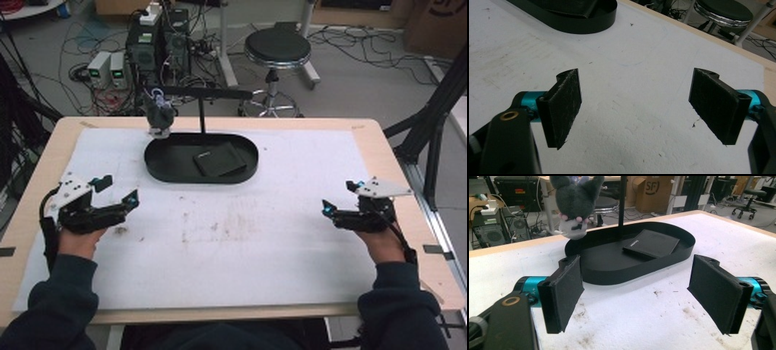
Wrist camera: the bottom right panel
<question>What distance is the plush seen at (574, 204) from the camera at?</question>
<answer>27.3 centimeters.</answer>
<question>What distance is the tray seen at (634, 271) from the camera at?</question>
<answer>26.6 centimeters.</answer>
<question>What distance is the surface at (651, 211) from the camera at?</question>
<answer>263.1 centimeters.</answer>
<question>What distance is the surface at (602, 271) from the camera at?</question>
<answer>24.3 centimeters.</answer>
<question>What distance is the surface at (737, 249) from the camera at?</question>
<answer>39.7 centimeters.</answer>
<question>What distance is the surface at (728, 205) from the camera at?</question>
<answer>359.6 centimeters.</answer>
